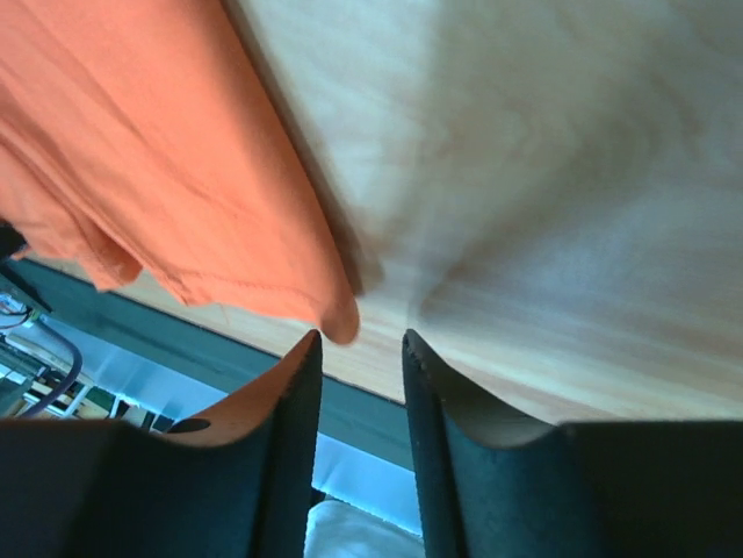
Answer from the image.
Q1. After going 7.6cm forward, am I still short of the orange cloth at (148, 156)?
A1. No.

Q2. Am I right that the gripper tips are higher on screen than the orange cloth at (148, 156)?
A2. No.

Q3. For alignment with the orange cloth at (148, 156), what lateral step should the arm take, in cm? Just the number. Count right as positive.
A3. -6.3

